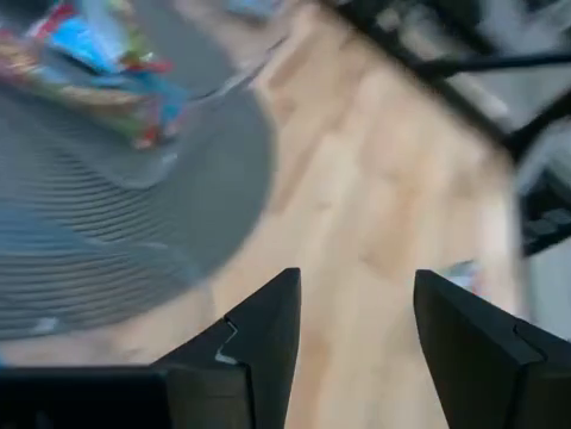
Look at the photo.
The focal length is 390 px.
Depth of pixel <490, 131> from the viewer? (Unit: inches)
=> 25.3 inches
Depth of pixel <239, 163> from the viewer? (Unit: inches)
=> 13.8 inches
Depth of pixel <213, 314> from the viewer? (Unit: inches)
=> 10.7 inches
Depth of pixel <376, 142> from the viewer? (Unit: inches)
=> 18.6 inches
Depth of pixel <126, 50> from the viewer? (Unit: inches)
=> 11.4 inches
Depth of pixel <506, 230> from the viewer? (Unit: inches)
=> 20.0 inches
